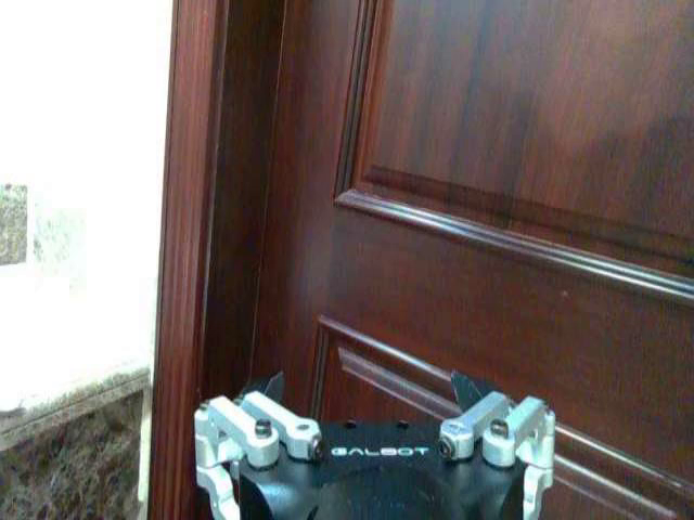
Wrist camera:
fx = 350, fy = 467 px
Give me the range from the camera to the spot at pixel (503, 263).
[A] 39 cm
[B] 68 cm
A
how far away is the spot at pixel (436, 132) from the camera in this shot
[A] 42 cm
[B] 20 cm
A
hey which is further back, the spot at pixel (409, 393) or the spot at pixel (297, 449)
[A] the spot at pixel (409, 393)
[B] the spot at pixel (297, 449)
A
what is the distance from camera to the spot at pixel (429, 72) minus the distance to the spot at pixel (541, 431)
[A] 43 cm
[B] 109 cm
[C] 68 cm
[D] 27 cm
D
Kindly provide the distance between the spot at pixel (630, 303) and the spot at pixel (409, 393).
[A] 45 cm
[B] 25 cm
B
What's the depth to the spot at pixel (630, 303)?
[A] 34 cm
[B] 69 cm
A
